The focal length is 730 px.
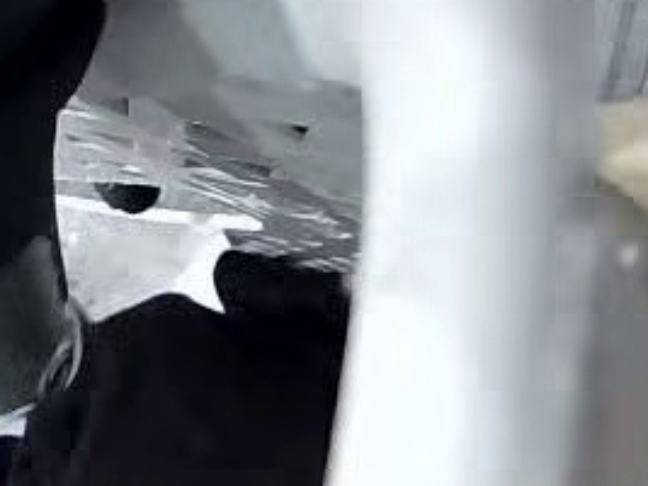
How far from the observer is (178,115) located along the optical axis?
3.19 inches

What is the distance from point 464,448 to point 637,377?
2.2cm

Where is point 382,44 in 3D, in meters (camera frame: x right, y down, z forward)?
(0.004, -0.014, 0.051)

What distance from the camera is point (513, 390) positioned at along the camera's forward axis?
0.049m

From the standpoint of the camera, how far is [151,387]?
146 millimetres

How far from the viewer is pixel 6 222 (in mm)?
66

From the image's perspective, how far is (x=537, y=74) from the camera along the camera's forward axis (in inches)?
1.93

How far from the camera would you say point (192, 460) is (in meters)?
0.136

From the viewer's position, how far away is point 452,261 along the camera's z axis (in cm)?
5.0

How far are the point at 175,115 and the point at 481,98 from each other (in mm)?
43

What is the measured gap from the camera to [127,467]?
5.24 inches

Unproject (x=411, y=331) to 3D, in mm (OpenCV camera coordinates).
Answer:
(6, 6, 50)

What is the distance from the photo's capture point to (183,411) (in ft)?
0.470

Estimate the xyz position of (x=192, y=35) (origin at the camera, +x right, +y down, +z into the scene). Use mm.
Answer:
(-12, -19, 64)
